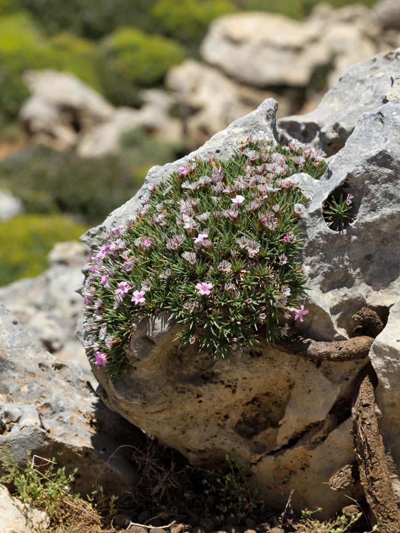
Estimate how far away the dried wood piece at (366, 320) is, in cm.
370.3
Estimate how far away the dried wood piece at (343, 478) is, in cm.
365.8
